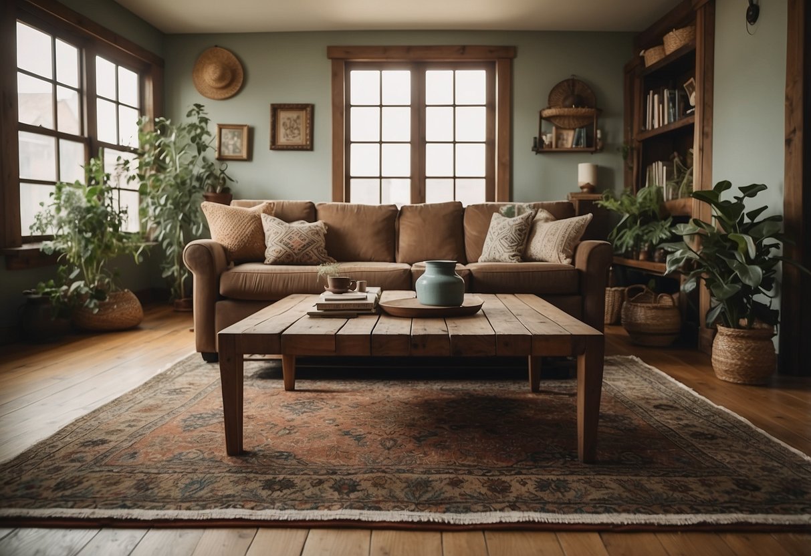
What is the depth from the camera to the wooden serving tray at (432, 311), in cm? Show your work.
Edges: (380, 307), (482, 307)
Actual size across the line of sight ≈ 37.5 cm
Size in pixels = 482 - 380 = 102 px
Focal length ≈ 590 px
Distance from the camera = focal length * actual size / size in pixels = 590 * 37.5 / 102 = 216.9 cm
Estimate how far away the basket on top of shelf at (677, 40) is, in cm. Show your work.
Edges: (663, 46), (695, 28)
Actual size across the line of sight ≈ 27.2 cm
Size in pixels = sqrt((695 - 663)^2 + (46 - 28)^2) = 37 px
Distance from the camera = focal length * actual size / size in pixels = 590 * 27.2 / 37 = 433.7 cm
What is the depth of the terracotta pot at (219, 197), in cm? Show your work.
Edges: (203, 194), (232, 199)
Actual size across the line of sight ≈ 26.6 cm
Size in pixels = sqrt((232 - 203)^2 + (199 - 194)^2) = 29 px
Distance from the camera = focal length * actual size / size in pixels = 590 * 26.6 / 29 = 541.2 cm
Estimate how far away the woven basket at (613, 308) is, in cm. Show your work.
Edges: (616, 286), (610, 325)
Actual size across the line of sight ≈ 30.8 cm
Size in pixels = sqrt((616 - 610)^2 + (325 - 286)^2) = 39 px
Distance from the camera = focal length * actual size / size in pixels = 590 * 30.8 / 39 = 465.9 cm
